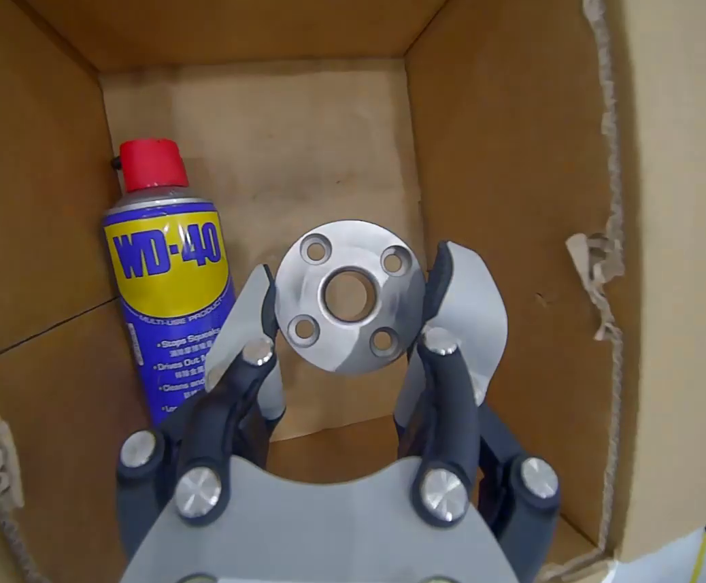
- the spot at (385, 405) depth: 284 millimeters.
- the flange at (379, 277) depth: 112 millimeters.
- the spot at (429, 136) depth: 230 millimeters.
- the spot at (443, 1) depth: 173 millimeters.
- the spot at (500, 26) depth: 146 millimeters.
